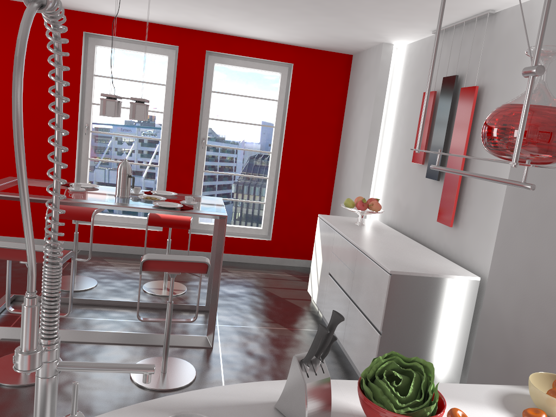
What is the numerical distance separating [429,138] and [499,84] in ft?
3.03

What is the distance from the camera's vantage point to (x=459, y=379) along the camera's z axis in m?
3.15

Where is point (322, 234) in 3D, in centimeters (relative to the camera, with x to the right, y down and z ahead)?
(41, 24, 447)

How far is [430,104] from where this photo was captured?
3.95 m

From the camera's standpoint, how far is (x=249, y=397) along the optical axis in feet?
4.48

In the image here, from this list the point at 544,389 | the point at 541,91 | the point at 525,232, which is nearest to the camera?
the point at 541,91

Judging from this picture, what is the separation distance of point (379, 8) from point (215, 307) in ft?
8.19

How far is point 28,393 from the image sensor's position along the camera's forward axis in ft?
8.91

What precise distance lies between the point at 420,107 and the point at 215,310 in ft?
8.15

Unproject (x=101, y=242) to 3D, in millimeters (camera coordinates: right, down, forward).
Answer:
(-2039, 391, 5555)

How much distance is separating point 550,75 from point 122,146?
4428mm

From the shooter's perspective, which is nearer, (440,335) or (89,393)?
(89,393)

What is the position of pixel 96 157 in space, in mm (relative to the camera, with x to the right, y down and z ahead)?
(-2074, -580, 5499)

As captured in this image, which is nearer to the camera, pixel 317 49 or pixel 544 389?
pixel 544 389

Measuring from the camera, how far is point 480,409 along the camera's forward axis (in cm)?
146

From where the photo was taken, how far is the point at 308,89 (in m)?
5.63

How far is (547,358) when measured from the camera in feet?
7.38

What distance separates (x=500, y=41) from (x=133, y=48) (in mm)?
3812

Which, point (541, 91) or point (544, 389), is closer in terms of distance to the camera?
point (541, 91)

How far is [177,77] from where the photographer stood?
5.36m

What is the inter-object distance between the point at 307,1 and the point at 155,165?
2805mm

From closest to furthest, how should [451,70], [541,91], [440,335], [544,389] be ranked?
1. [541,91]
2. [544,389]
3. [440,335]
4. [451,70]

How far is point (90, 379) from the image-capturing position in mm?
2939
